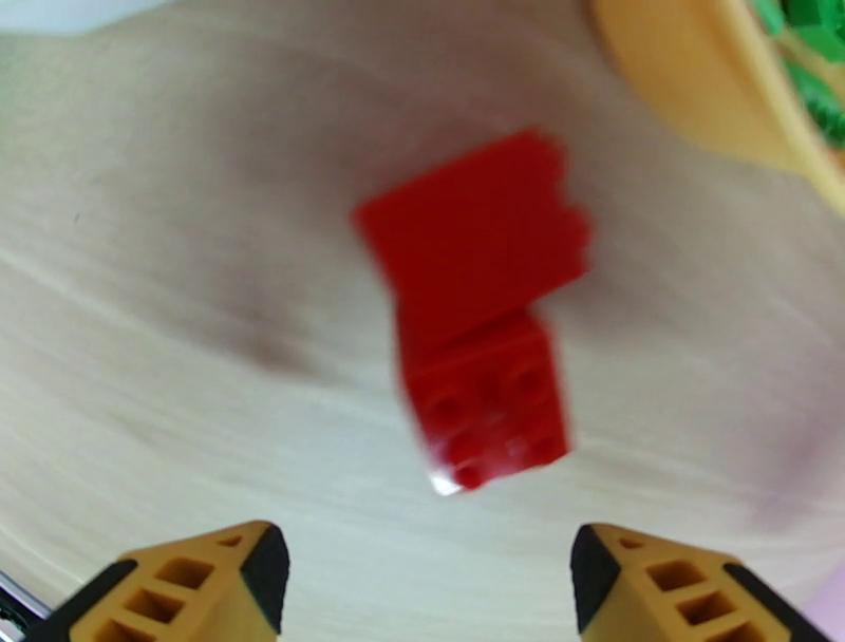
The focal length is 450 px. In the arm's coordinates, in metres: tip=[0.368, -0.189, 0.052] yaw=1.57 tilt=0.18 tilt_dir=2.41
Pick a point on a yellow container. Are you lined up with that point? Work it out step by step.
Yellow container: pixel (702, 63)
Going straight down, the gripper lands at: (415, 439)
Error right in the image ≈ 0.047 m
Error up in the image ≈ 0.104 m
Image right, in the arm's axes = (cos(yaw), sin(yaw)) = (cos(1.57), sin(1.57)) = (0.001, 1.000)
Image up, in the arm's axes = (-sin(yaw), cos(yaw)) = (-1.000, 0.001)
Move = error right × image right + error up × image up = 0.047 × (0.001, 1.000) + 0.104 × (-1.000, 0.001) = (-0.104, 0.047) m
New position = tip + move = (0.368, -0.189) + (-0.104, 0.047) = (0.264, -0.142) m
Distance to move = √((-0.104)² + 0.047²) = 0.114 m
Lined up (within 0.02 m)? 0.114 ≥ 0.02, so no
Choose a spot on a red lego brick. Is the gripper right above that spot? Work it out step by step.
Red lego brick: pixel (473, 239)
Going straight down, the gripper lands at: (415, 439)
Error right in the image ≈ 0.007 m
Error up in the image ≈ 0.065 m
Image right, in the arm's axes = (cos(yaw), sin(yaw)) = (cos(1.57), sin(1.57)) = (0.001, 1.000)
Image up, in the arm's axes = (-sin(yaw), cos(yaw)) = (-1.000, 0.001)
Move = error right × image right + error up × image up = 0.007 × (0.001, 1.000) + 0.065 × (-1.000, 0.001) = (-0.065, 0.007) m
New position = tip + move = (0.368, -0.189) + (-0.065, 0.007) = (0.303, -0.182) m
Distance to move = √((-0.065)² + 0.007²) = 0.065 m
Lined up (within 0.02 m)? 0.065 ≥ 0.02, so no
